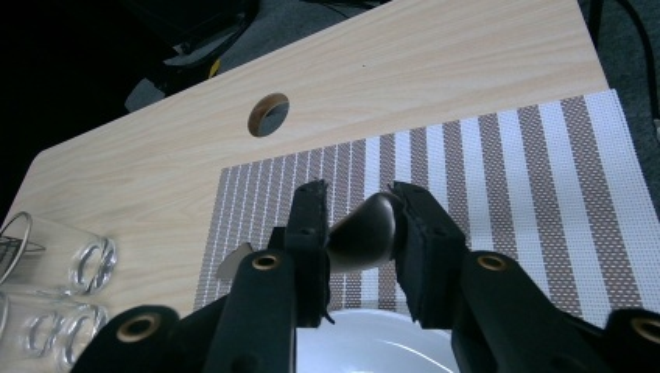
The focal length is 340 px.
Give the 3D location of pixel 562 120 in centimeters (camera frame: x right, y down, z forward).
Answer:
(13.6, -3.8, 19.5)

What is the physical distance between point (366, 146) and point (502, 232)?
11.1cm

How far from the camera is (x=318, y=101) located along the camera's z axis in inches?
11.88

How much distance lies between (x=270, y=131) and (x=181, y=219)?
0.408 feet

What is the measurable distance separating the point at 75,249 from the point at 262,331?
15.64 inches

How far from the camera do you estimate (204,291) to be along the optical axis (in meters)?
0.281

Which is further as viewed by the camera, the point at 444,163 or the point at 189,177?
the point at 189,177

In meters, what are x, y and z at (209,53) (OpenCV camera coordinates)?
(-0.604, -0.669, 1.697)

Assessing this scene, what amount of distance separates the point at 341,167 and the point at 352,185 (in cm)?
2.0

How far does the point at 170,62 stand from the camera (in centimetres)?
163.0

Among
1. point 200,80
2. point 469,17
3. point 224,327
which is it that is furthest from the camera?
point 200,80

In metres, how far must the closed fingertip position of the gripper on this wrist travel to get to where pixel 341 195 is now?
0.138

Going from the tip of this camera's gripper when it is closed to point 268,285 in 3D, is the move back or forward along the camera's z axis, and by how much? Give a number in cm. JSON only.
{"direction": "back", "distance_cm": 4.9}

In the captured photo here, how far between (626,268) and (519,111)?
0.335ft

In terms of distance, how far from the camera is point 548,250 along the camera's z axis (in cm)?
17.4

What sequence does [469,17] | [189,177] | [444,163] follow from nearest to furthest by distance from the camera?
[444,163]
[469,17]
[189,177]

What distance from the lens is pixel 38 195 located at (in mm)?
538

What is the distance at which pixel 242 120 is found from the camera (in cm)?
34.6

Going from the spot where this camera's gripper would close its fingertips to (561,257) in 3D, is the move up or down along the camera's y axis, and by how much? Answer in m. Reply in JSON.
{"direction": "down", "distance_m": 0.030}

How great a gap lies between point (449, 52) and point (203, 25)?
173.9 centimetres

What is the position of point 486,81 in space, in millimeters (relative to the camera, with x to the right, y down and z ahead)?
(107, -71, 228)

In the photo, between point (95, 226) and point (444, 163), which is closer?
point (444, 163)

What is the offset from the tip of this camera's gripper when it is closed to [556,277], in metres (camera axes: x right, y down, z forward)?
(0.105, 0.039, 0.056)

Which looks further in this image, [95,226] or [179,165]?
[95,226]

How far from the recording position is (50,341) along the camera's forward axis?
12.45 inches

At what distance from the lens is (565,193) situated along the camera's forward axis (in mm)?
180

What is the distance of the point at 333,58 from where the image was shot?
0.314 metres
